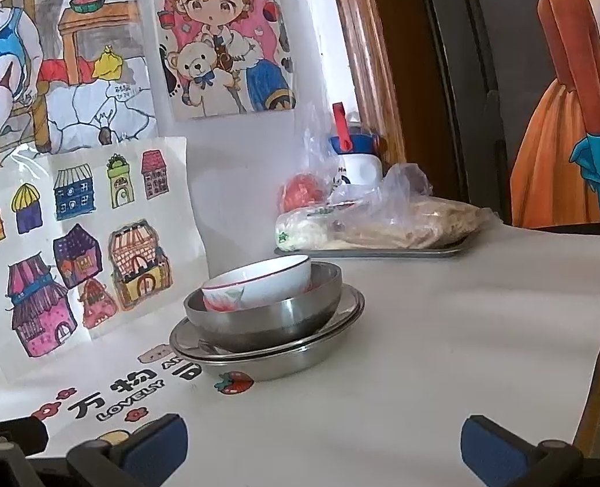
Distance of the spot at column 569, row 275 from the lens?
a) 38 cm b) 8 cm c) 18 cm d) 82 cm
a) 38 cm
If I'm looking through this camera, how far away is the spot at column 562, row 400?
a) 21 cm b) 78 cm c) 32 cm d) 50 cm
a) 21 cm
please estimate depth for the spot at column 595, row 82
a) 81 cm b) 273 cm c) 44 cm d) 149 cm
a) 81 cm
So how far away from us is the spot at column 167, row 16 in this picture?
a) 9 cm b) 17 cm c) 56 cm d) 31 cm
c) 56 cm
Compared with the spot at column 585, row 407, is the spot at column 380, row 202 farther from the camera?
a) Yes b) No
a) Yes
